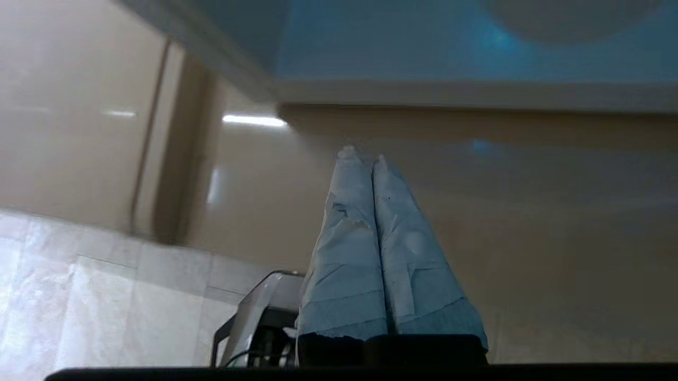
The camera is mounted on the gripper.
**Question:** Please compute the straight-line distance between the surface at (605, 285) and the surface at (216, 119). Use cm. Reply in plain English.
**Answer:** Just about 27.2 cm.

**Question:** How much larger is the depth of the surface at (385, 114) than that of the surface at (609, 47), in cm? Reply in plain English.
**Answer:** The surface at (385, 114) sits 7.7 cm further back.

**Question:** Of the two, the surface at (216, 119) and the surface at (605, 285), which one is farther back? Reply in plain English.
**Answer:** I think the surface at (216, 119).

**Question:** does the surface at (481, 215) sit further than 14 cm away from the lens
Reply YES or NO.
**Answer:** YES.

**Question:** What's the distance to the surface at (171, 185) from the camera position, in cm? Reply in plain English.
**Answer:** Around 24.8 cm.

